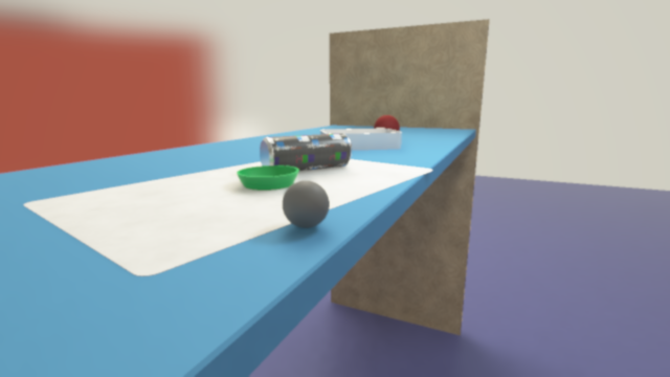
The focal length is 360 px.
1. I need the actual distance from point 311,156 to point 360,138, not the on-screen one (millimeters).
265 millimeters
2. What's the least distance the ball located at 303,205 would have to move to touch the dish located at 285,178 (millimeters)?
110 millimeters
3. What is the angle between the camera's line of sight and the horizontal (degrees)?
14 deg
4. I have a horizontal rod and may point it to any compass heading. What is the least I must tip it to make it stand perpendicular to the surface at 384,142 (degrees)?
0 deg
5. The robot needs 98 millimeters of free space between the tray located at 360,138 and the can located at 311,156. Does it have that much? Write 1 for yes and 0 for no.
1
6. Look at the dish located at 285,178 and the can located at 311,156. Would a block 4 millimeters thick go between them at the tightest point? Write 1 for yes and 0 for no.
1
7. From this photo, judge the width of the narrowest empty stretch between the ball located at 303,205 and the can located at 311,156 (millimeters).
192 millimeters
